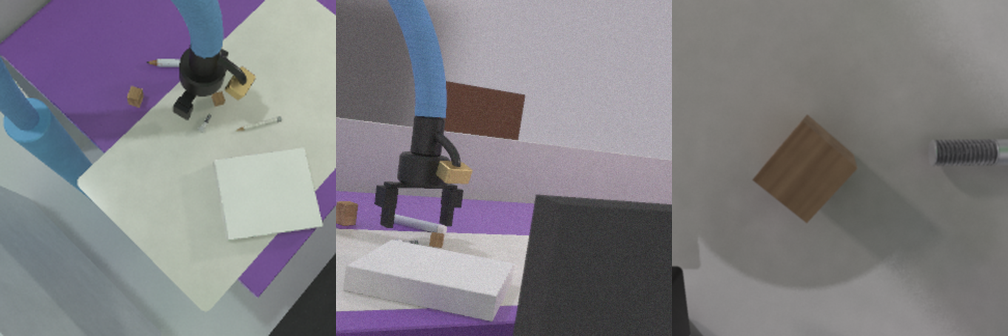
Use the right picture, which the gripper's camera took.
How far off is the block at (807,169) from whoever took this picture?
around 9.1 cm

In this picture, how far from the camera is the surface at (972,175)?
around 11.0 cm

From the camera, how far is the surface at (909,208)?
around 11.3 cm

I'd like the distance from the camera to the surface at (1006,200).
around 11.3 cm

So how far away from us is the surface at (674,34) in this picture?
around 9.8 cm

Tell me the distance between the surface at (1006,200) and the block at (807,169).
around 6.7 cm

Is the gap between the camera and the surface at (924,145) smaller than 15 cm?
yes

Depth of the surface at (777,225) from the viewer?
around 11.3 cm

